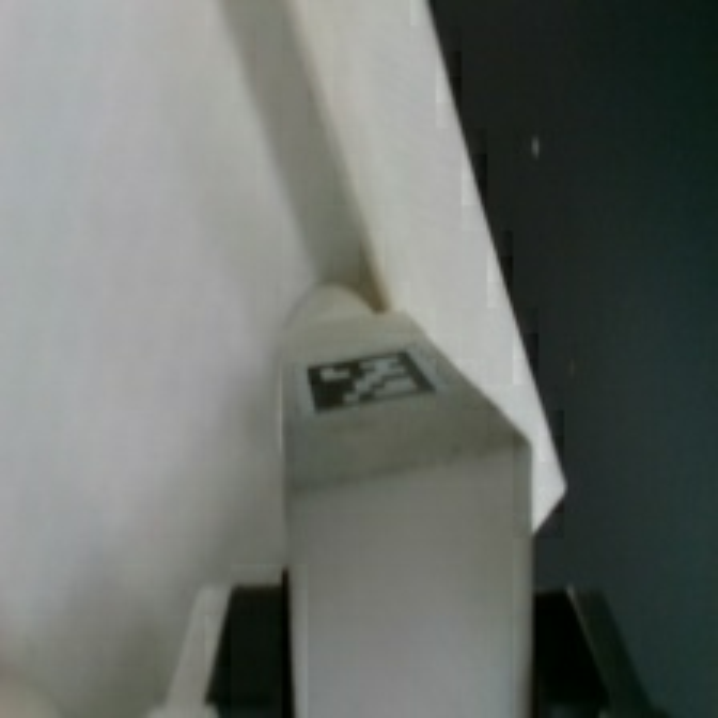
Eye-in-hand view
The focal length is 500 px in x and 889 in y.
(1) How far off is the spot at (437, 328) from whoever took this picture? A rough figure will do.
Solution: 5 in
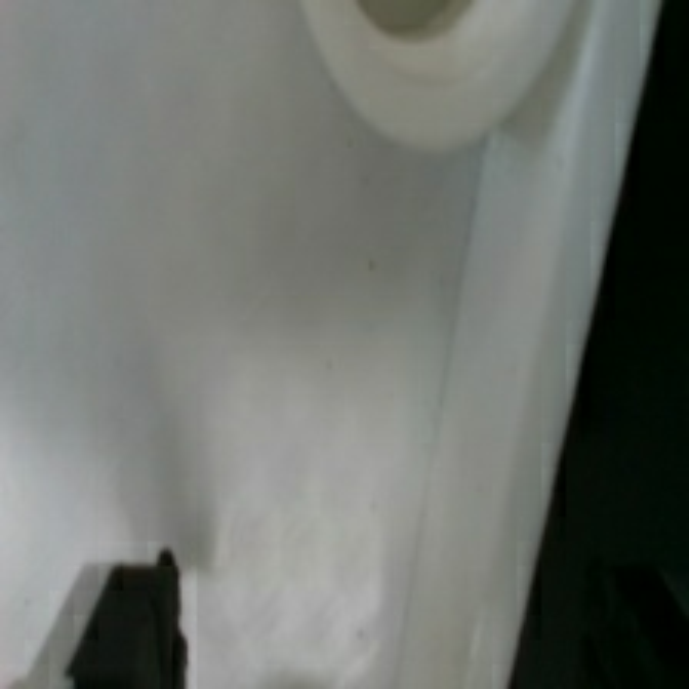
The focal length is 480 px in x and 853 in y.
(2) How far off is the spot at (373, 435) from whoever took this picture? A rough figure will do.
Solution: 4 in
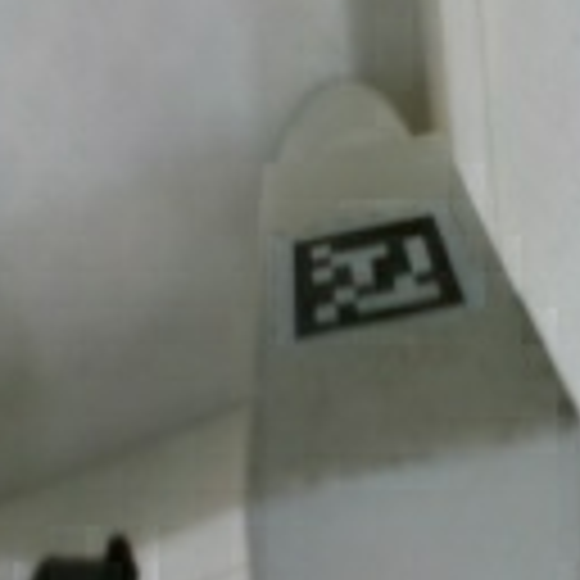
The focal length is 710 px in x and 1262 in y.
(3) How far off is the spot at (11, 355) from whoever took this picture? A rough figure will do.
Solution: 6 in
